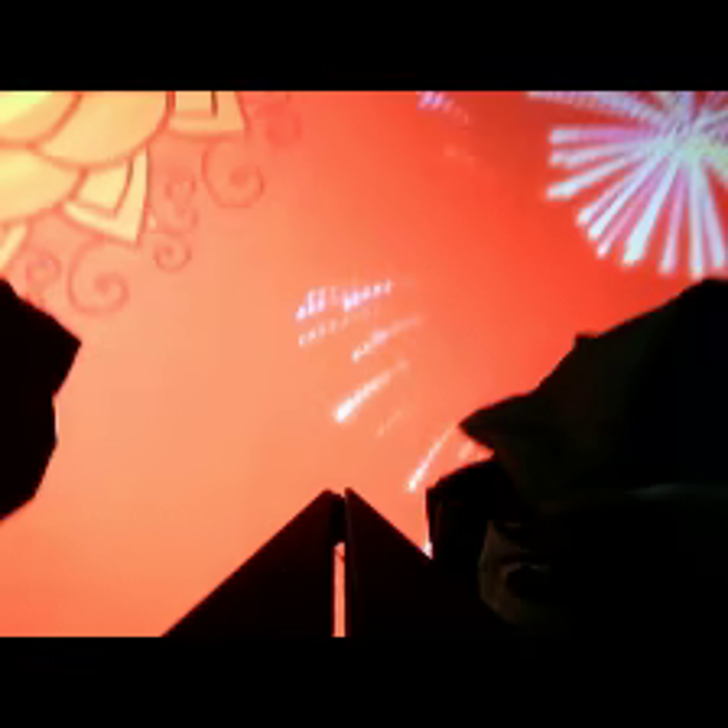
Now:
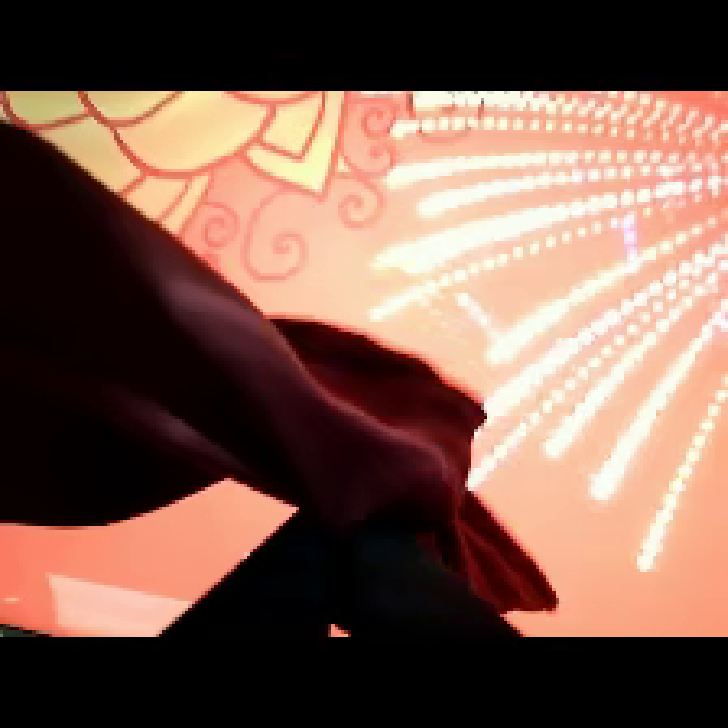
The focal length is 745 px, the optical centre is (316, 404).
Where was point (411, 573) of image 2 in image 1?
on the gripper
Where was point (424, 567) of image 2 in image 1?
on the gripper
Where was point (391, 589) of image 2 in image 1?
on the gripper
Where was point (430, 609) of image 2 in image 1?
on the gripper
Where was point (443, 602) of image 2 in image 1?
on the gripper
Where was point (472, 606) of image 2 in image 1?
on the gripper
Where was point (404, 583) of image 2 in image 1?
on the gripper
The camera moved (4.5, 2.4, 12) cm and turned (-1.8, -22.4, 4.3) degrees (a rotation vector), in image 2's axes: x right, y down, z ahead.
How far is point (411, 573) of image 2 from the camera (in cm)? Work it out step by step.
Match in image 1: it moves with the camera, so can't triangulate
Estimated depth ≈ 12.1 cm
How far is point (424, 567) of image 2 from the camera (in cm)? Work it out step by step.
Match in image 1: it moves with the camera, so can't triangulate
Estimated depth ≈ 12.4 cm
